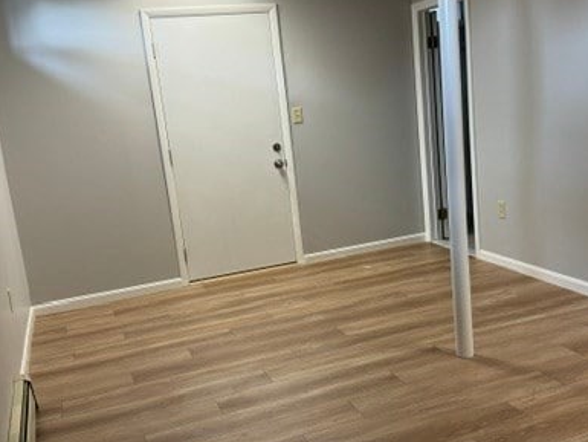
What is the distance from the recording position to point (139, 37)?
16.6 feet

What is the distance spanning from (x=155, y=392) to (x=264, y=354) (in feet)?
2.14

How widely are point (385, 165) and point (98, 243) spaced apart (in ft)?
7.97

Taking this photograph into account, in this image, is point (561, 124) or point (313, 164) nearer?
point (561, 124)

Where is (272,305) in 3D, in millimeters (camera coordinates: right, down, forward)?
(-143, 580, 4660)

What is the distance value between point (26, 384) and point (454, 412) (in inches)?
76.7

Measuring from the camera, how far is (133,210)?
517cm

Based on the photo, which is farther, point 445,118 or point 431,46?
point 431,46

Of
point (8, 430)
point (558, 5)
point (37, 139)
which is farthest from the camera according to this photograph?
point (37, 139)

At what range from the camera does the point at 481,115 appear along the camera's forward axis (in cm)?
491

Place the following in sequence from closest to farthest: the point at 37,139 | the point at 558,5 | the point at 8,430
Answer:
1. the point at 8,430
2. the point at 558,5
3. the point at 37,139

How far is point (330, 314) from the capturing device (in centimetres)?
434

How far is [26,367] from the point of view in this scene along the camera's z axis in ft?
12.7

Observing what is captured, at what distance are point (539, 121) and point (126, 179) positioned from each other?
298 cm

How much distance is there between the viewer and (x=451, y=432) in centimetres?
268

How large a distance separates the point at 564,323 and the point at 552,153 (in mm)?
1151

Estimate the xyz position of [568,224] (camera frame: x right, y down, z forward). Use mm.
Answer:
(1749, 19, 4189)

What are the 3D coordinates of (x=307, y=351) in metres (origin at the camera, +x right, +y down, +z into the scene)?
(0.08, 0.72, 3.75)

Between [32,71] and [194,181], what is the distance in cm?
136

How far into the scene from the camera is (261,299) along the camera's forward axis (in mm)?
4823

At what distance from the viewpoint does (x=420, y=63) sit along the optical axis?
5.68 metres

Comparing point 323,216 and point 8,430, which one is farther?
point 323,216

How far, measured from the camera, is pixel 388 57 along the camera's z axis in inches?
224
